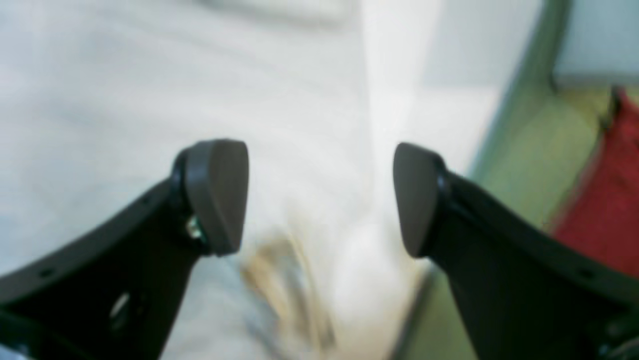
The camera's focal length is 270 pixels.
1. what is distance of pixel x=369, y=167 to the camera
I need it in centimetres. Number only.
24.3
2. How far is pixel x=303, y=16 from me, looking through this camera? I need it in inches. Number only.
7.6
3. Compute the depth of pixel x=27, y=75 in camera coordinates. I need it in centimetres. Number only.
14.7
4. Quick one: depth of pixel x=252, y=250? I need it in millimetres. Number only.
219
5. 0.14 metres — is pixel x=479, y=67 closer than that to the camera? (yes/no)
No
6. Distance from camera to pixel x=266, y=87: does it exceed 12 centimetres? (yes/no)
Yes
